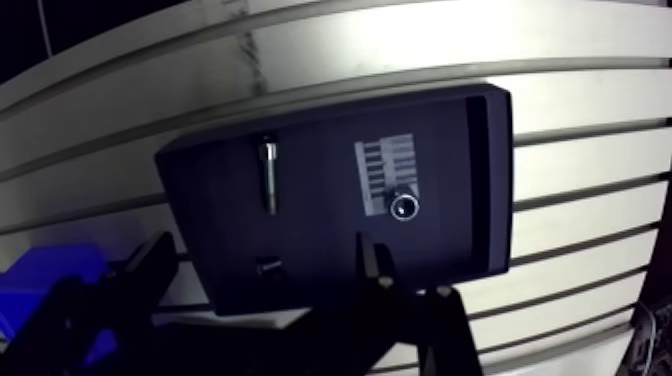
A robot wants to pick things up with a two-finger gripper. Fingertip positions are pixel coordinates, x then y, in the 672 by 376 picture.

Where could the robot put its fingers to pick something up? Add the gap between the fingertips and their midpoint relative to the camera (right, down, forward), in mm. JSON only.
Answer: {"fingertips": [[373, 211], [432, 189]], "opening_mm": 41, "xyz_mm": [45, 1, 242]}

